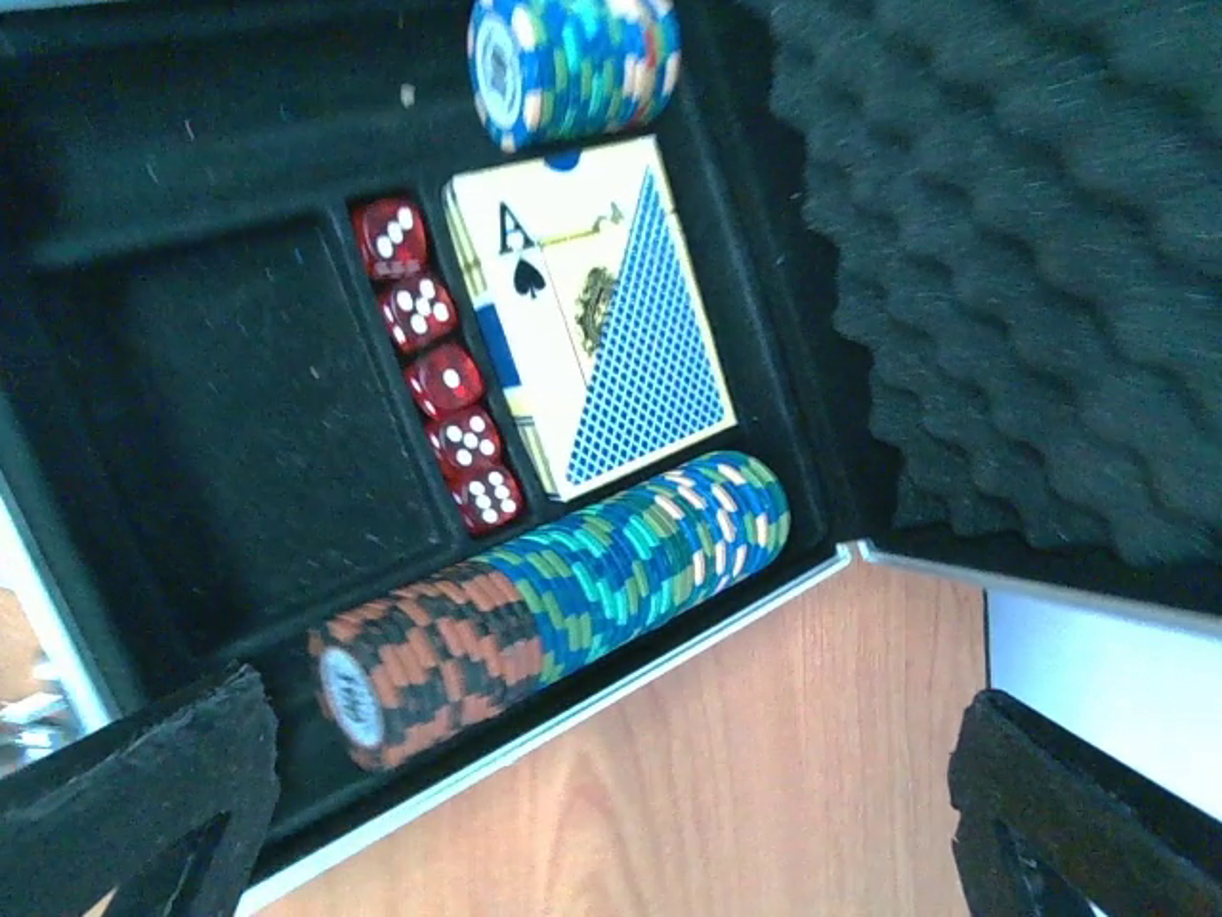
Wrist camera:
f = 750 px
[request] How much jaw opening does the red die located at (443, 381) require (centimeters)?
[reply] 1.9 centimeters
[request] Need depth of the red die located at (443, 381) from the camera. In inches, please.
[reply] 8.2 inches
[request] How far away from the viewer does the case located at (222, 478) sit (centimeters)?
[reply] 19.4 centimeters
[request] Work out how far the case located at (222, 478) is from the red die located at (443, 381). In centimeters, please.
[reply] 6.3 centimeters
